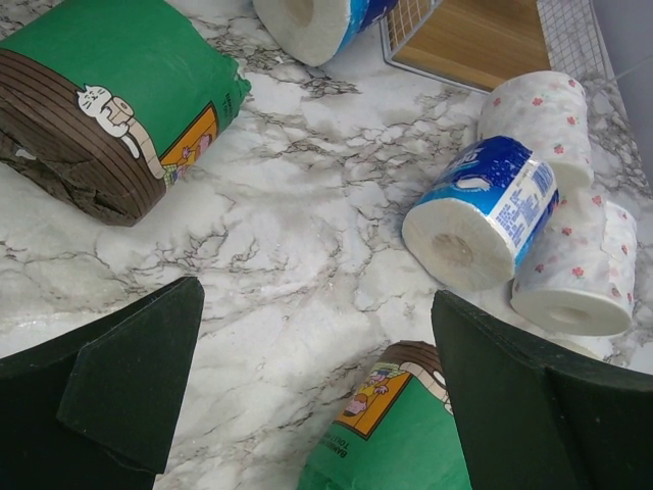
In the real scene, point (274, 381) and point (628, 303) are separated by three hundred thirty-four millimetres, point to point.
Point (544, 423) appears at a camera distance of eighty millimetres.
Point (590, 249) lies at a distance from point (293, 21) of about three hundred fifty-five millimetres.
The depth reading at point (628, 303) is three hundred seventy-three millimetres.
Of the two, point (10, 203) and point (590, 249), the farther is point (590, 249).
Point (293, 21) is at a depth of three hundred sixty-two millimetres.
